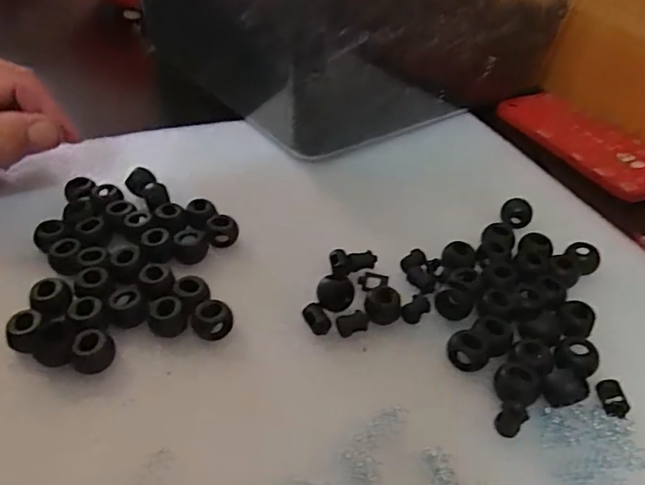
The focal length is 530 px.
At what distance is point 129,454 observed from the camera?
19.3 centimetres

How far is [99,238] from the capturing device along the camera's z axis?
0.26 m

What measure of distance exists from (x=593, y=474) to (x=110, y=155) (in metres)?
0.32

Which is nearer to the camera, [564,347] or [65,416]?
[65,416]

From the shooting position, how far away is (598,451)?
200 millimetres

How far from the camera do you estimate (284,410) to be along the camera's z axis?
0.686ft

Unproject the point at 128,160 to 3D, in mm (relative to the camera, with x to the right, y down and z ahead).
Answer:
(-128, -54, 347)

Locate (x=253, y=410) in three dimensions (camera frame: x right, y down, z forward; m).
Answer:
(-0.028, 0.067, 0.209)

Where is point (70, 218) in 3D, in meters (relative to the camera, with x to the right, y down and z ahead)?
(-0.130, -0.012, 0.271)

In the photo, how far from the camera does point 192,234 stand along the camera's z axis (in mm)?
270

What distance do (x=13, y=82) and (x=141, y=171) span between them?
0.247 feet

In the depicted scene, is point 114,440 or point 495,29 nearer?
point 114,440

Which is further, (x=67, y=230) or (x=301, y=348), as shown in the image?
(x=67, y=230)

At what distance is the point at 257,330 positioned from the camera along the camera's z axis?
0.789 ft

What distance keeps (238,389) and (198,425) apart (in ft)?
0.07

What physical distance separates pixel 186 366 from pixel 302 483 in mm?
71

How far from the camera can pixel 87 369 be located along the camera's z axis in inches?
8.48

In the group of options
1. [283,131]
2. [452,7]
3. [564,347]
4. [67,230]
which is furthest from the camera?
[452,7]

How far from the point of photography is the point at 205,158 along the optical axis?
349mm

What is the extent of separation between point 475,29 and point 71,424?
0.39 m

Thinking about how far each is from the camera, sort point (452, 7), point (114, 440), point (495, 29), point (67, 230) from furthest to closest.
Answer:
point (452, 7) > point (495, 29) > point (67, 230) > point (114, 440)

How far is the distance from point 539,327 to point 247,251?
14.8 centimetres

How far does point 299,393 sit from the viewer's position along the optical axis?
0.707 ft
